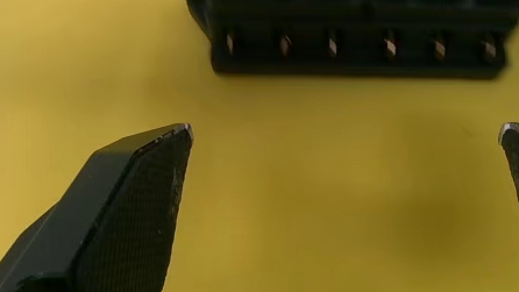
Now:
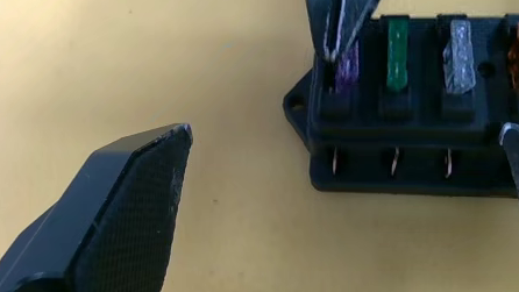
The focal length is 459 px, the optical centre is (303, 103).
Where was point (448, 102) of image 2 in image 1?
out of view
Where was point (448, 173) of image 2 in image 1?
[334, 53]
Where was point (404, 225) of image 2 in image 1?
[297, 100]
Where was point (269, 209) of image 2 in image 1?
[177, 91]
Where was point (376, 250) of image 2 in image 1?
[272, 121]
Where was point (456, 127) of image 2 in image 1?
[335, 3]
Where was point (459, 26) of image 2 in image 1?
out of view
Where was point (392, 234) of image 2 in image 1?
[287, 107]
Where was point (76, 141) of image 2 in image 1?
out of view
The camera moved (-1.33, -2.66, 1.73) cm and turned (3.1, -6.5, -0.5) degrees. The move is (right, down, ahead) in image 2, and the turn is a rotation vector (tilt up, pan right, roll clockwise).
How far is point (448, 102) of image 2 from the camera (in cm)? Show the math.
Same point in image 1: out of view, so can't triangulate
Estimated depth ≈ 10.9 cm
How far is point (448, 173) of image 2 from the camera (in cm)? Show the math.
Same point in image 1: (334, 53)
Lens distortion: small
With the camera's turn undone = (334, 53) rotated by (-3.1, 6.5, 0.5) degrees = (387, 78)
Shift in y = 78 - 173 = -95 px
Pixels from centre = 78 - 103 = -25 px
Depth = (focal length × move down - pixels from centre × move ahead) / shift = (459 × (-2.66) - (-25) × 1.73) / (-95) = (-1220.94 - (-43.25)) / (-95) = -1177.69 / (-95) = 12.4 cm
